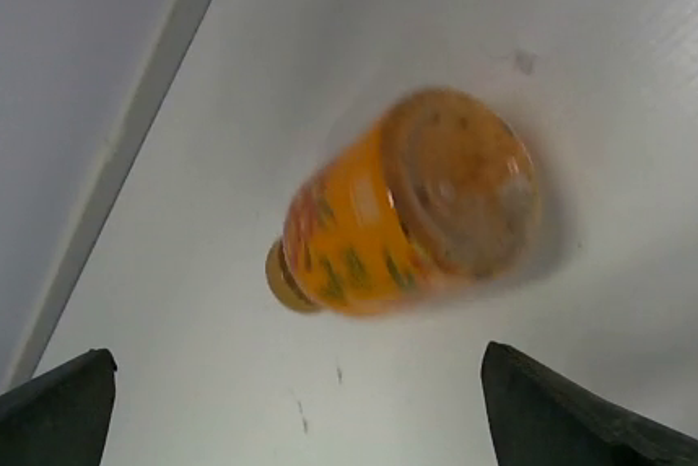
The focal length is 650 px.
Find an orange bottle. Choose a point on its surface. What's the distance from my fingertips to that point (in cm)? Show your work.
Where the fingertips would meet: pixel (297, 361), depth ≈ 14.9 cm
Orange bottle: pixel (423, 209), depth ≈ 19.0 cm
Ahead = object depth - fingertip depth = 19.0 - 14.9 = 4.1 cm
Right of the fingertips ≈ 3.6 cm
Down from the fingertips ≈ -3.9 cm
Straight-line distance = sqrt(ahead^2 + right^2 + down^2) = sqrt(4.1^2 + 3.6^2 + (-3.9)^2) = 6.7 cm
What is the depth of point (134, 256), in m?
0.43
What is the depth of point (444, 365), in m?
0.28
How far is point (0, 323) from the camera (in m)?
0.55
